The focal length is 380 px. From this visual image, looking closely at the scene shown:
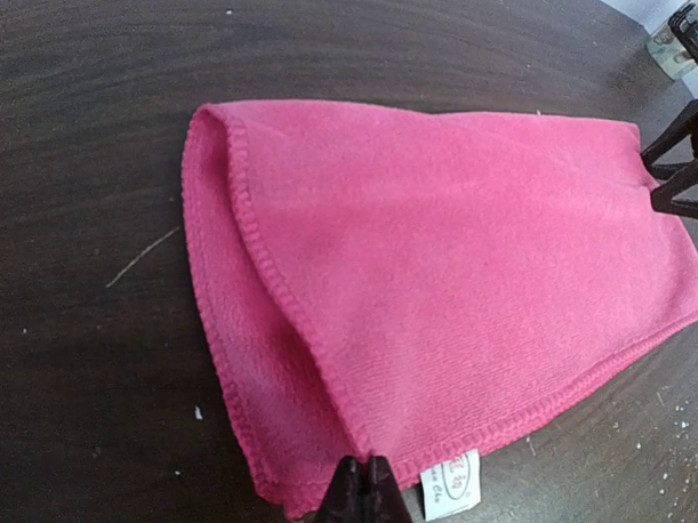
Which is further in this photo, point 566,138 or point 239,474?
point 566,138

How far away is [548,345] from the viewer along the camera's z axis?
0.143 meters

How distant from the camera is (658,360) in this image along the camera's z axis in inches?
7.04

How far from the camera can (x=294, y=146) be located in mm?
135

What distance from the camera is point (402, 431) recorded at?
115 mm

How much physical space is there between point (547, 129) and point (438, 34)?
9.6 cm

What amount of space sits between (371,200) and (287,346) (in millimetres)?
60

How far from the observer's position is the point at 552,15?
305mm

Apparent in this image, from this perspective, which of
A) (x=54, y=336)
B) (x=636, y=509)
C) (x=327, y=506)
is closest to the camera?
(x=327, y=506)

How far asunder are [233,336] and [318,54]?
0.148 m

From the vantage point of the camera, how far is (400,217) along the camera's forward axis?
5.58 inches

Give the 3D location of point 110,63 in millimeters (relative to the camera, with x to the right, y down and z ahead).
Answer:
(-118, -98, 148)

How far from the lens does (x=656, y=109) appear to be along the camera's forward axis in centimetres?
31.4

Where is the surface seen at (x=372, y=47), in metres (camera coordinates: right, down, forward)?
(0.013, -0.122, 0.196)

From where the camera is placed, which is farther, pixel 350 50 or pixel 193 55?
pixel 350 50

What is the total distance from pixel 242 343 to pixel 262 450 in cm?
3.5

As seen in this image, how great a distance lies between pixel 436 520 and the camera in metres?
0.118

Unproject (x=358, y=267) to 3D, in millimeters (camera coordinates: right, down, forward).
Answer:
(3, 2, 130)

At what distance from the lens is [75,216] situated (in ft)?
0.397

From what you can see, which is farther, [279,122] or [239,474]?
[279,122]

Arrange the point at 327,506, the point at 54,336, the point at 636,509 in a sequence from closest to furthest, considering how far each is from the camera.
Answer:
the point at 327,506 → the point at 54,336 → the point at 636,509

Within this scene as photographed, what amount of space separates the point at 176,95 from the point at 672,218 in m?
0.316

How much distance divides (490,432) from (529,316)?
5.0 centimetres
